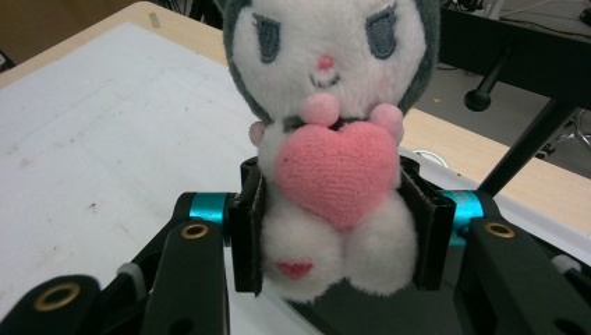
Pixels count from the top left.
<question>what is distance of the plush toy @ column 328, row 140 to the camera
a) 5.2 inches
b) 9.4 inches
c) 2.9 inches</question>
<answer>c</answer>
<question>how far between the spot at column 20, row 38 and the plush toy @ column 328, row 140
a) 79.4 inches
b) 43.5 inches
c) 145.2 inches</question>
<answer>a</answer>
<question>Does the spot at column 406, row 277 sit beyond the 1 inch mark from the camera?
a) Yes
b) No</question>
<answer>a</answer>
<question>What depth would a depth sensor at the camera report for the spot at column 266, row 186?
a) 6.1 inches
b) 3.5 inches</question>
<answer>b</answer>
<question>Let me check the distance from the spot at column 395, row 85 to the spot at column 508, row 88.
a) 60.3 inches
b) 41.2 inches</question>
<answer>a</answer>
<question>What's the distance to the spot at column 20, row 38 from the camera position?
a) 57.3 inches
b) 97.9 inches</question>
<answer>a</answer>
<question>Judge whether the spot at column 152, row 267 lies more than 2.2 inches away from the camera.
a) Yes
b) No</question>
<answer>a</answer>
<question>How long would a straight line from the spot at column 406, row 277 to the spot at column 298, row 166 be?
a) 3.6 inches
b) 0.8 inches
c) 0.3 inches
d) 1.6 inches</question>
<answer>d</answer>
